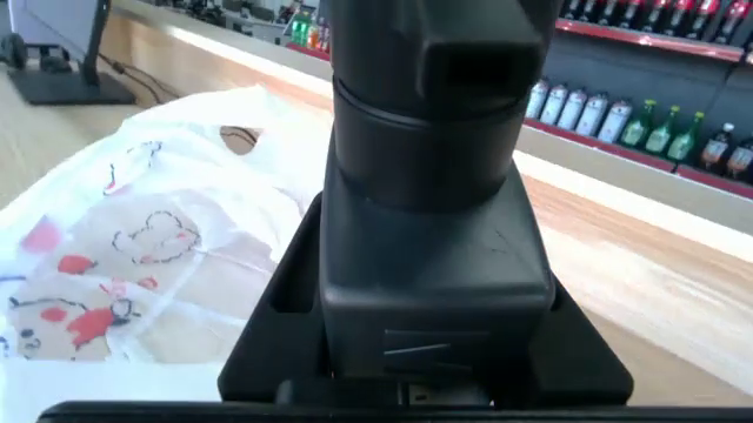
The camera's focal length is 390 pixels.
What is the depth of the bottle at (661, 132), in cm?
153.8
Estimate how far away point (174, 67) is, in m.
0.89
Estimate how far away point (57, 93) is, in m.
0.72
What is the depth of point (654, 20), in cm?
160.2
